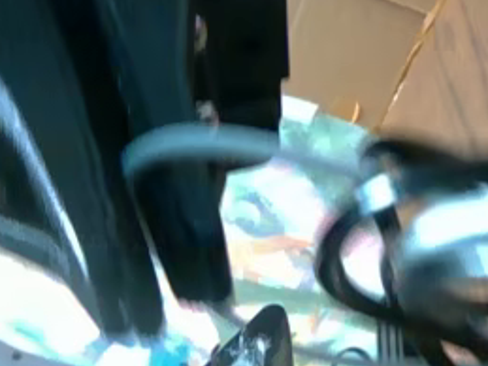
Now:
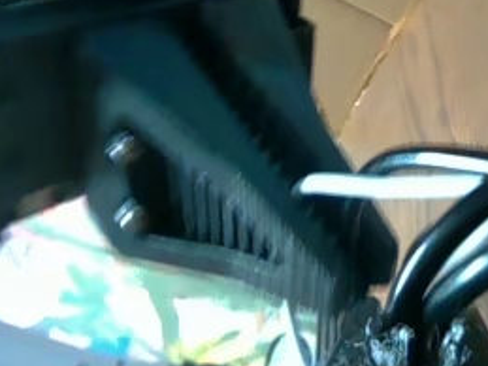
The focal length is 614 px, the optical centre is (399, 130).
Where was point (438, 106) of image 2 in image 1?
[483, 98]
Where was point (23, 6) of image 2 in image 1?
moved
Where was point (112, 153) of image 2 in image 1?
moved
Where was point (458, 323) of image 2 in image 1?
on the gripper
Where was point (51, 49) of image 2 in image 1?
moved
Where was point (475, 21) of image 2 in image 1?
out of view
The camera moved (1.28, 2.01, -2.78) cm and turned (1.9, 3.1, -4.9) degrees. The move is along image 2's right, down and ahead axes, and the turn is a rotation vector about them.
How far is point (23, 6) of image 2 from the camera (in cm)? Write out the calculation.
Same point in image 1: it moved, so can't triangulate
Estimated depth ≈ 13.8 cm
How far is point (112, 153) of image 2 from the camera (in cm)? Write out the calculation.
Same point in image 1: it moved, so can't triangulate
Estimated depth ≈ 13.6 cm
